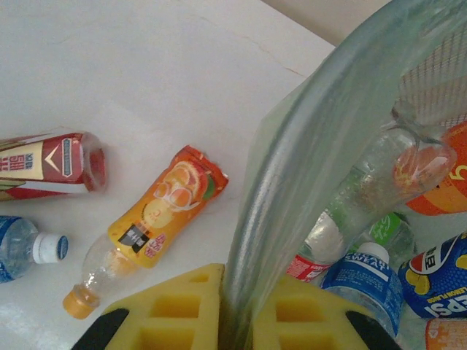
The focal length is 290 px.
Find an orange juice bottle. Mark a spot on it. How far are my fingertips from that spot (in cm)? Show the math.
Where the fingertips would meet: at (236, 277), depth ≈ 9.4 cm
Orange juice bottle: at (139, 238), depth ≈ 27.4 cm
Ahead = object depth - fingertip depth = 27.4 - 9.4 = 18.0 cm
Right of the fingertips ≈ -9.1 cm
Down from the fingertips ≈ 2.8 cm
Distance = √(ahead² + right² + down²) = √(18.0² + (-9.1)² + 2.8²) = 20.4 cm
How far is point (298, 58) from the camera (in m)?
0.384
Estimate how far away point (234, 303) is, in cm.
6.8
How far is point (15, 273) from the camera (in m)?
0.281
